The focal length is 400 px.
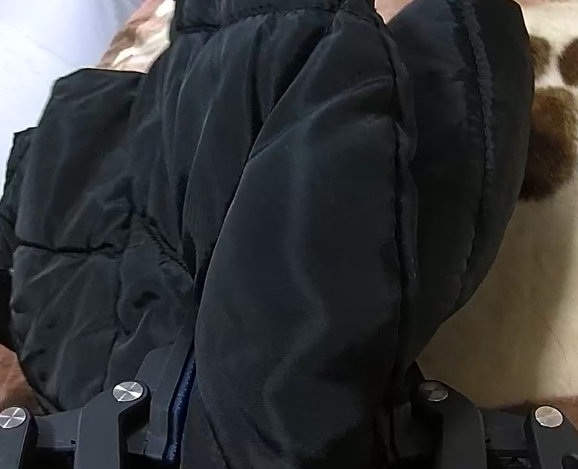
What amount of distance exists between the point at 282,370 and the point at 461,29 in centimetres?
8.9

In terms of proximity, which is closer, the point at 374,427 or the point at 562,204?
the point at 374,427

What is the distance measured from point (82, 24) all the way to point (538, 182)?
6.424 ft

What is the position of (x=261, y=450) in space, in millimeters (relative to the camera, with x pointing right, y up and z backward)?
(-5, -39, -64)

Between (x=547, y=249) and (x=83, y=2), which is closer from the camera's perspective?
(x=547, y=249)

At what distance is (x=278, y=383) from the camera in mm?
65

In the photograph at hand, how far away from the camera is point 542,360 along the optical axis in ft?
0.34

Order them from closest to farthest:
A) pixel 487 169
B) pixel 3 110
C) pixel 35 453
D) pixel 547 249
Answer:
pixel 35 453 < pixel 487 169 < pixel 547 249 < pixel 3 110

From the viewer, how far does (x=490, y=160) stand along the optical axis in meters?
0.08

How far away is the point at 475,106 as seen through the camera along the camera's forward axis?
8.4cm

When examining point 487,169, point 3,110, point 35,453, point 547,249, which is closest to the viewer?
point 35,453

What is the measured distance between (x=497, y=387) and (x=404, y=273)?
72 millimetres

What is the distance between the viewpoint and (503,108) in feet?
0.28

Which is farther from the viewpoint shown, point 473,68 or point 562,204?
point 562,204

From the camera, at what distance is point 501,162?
8.4 cm

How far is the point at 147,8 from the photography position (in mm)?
881

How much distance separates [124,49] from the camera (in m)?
0.81

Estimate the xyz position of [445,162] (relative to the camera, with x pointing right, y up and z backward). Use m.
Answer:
(0.036, 0.016, -0.086)

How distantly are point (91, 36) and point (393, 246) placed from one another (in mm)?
1947

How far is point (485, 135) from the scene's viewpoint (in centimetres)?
8.4

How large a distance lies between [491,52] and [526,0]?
12.5cm

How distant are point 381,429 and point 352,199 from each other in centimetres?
4.6

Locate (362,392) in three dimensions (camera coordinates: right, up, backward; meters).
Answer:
(0.013, -0.028, -0.065)
